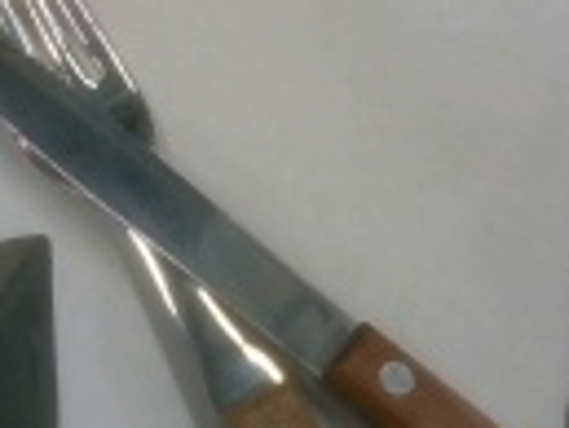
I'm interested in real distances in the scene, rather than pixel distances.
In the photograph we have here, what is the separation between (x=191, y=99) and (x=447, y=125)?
0.161 ft

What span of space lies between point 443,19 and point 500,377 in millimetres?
71

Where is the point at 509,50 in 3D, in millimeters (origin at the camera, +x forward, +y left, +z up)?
(192, -44, 32)

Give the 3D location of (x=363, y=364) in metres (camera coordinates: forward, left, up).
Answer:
(0.155, -0.013, -0.024)

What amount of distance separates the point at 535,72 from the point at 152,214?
0.082 meters

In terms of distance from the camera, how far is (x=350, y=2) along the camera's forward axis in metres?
0.191

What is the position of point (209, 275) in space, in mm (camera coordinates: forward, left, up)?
(160, 13, -10)

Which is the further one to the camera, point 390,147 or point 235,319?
point 390,147

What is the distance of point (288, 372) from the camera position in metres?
0.159

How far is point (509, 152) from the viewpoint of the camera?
0.610ft

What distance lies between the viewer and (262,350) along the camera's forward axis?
159 mm

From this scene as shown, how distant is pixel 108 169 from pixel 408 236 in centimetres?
5.6

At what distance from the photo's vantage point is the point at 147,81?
0.179m

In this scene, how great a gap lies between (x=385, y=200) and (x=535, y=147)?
0.105ft

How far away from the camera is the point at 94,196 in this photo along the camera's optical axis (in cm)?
16.2

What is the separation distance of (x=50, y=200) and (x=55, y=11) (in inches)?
1.48

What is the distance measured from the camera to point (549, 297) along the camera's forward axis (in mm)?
178

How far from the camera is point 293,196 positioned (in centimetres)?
17.7

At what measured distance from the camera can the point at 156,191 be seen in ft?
0.534

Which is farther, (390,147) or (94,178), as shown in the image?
(390,147)
